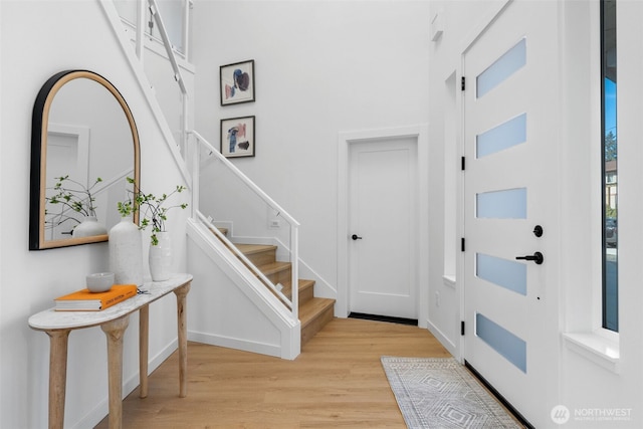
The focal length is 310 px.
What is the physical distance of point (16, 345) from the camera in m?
1.28

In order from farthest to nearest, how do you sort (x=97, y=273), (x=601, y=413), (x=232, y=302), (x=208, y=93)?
(x=208, y=93) → (x=232, y=302) → (x=97, y=273) → (x=601, y=413)

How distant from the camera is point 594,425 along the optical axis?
1.29 metres

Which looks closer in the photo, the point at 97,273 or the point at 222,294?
the point at 97,273

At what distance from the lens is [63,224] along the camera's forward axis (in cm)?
150

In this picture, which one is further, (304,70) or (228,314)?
(304,70)

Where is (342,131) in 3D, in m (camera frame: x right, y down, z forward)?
(0.24, -0.96, 3.62)

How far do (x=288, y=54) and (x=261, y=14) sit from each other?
2.25 feet

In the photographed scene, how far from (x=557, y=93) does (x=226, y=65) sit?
3830 mm

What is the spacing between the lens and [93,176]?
1710 mm

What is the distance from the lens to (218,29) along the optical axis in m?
4.22

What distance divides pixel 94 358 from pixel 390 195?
291cm

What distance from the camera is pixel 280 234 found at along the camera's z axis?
2865 millimetres

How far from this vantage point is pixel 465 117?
2.46 m

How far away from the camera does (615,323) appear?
1.36 metres

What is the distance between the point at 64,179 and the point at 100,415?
1309mm

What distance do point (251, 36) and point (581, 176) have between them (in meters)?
3.94

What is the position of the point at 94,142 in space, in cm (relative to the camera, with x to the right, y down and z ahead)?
(-124, -40, 172)

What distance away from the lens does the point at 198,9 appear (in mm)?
4328

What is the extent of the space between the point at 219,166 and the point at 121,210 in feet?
4.79

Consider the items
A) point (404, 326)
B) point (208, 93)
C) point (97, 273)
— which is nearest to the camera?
point (97, 273)

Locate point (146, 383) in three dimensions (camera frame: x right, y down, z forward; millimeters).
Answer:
(-1104, 1062, 1982)

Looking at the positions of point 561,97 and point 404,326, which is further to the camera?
point 404,326
